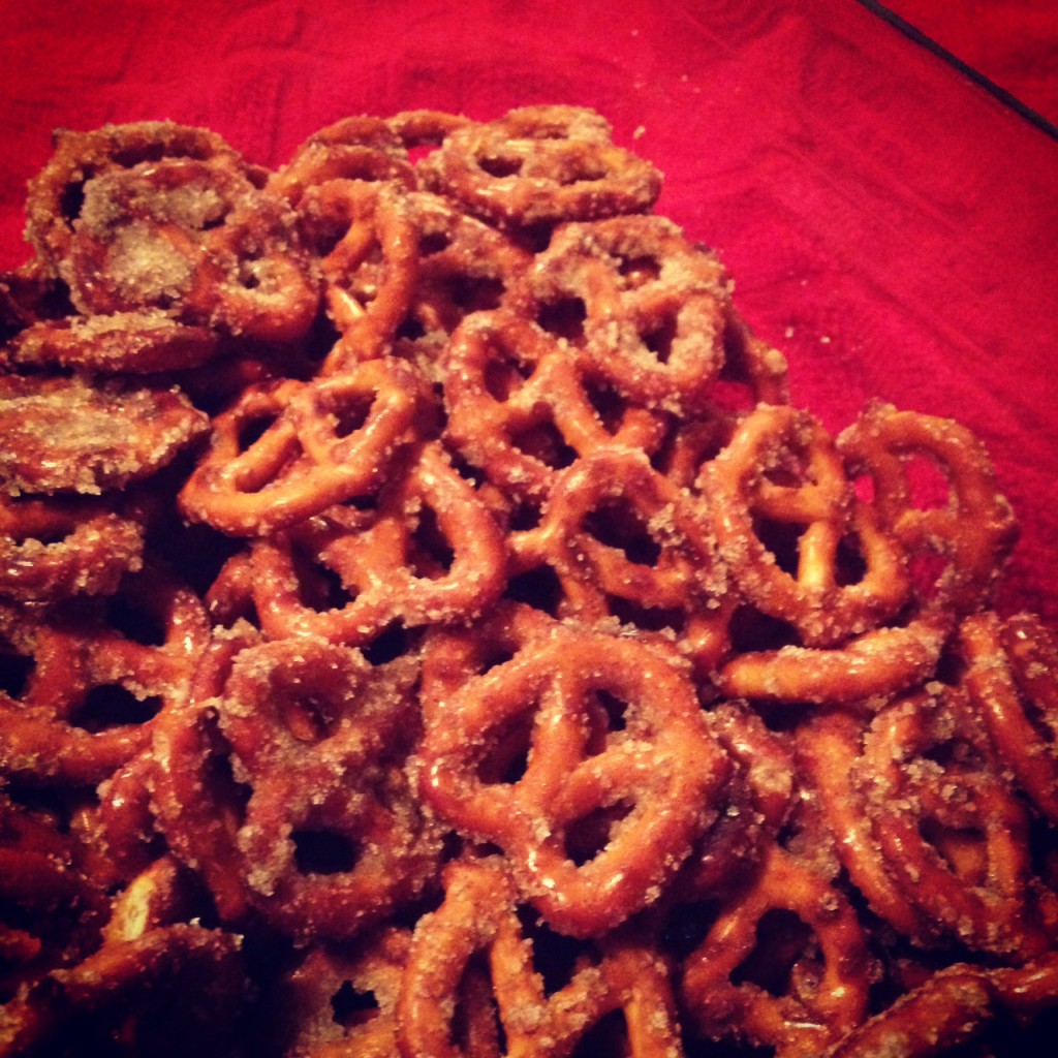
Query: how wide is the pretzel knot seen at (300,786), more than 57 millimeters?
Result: No
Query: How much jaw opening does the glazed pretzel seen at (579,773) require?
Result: 40 millimeters
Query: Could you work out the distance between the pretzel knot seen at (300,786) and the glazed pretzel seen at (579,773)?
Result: 40 millimeters
